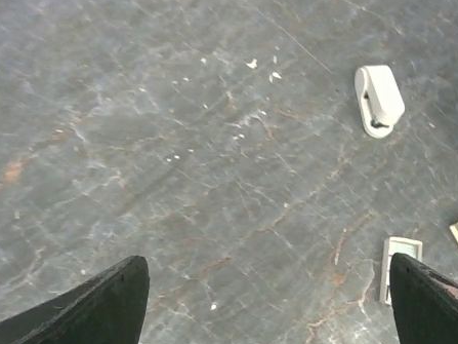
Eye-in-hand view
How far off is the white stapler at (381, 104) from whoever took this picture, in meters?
Roughly 0.383 m from the viewpoint.
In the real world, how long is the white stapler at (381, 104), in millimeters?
It comes to about 63 mm.
